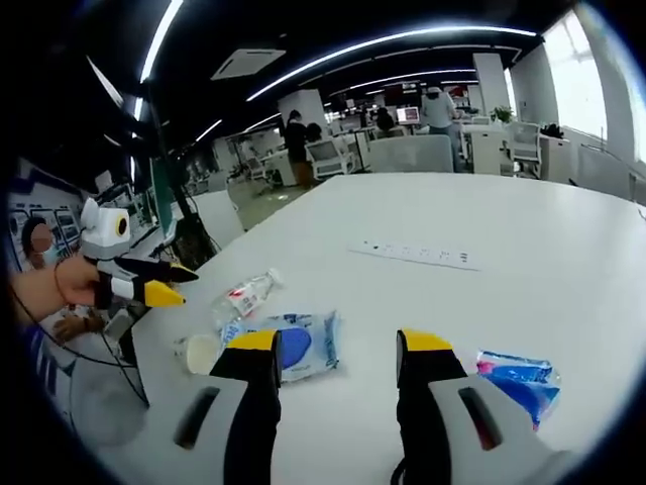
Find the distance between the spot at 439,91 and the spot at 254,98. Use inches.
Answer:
The distance is about 179.1 in.
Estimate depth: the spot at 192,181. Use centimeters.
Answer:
410.4 cm, roughly.
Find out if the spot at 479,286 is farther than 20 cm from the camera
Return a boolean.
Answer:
true
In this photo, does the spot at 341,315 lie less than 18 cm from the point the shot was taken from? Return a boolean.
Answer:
false
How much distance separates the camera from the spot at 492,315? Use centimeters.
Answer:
About 23.9 cm from the camera.
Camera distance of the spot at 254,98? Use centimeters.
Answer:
437.7 cm, roughly.
